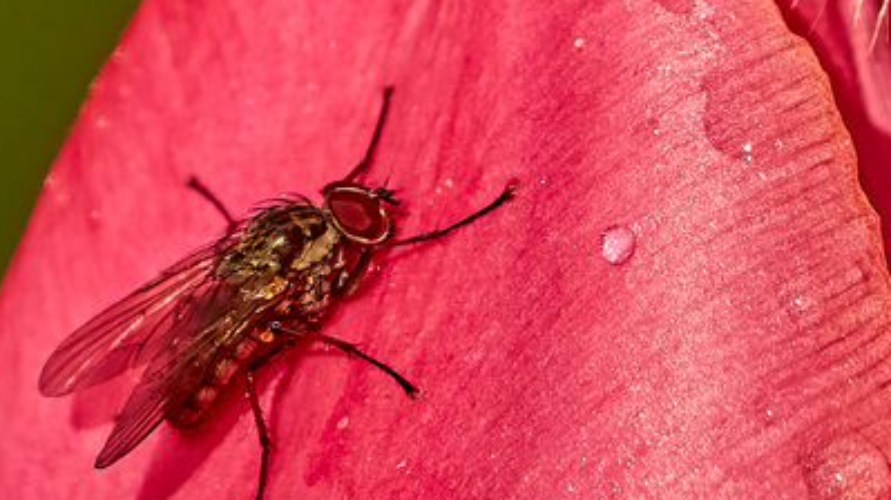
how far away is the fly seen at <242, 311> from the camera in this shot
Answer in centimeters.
8.0 centimeters
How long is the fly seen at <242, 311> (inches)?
0.5 inches
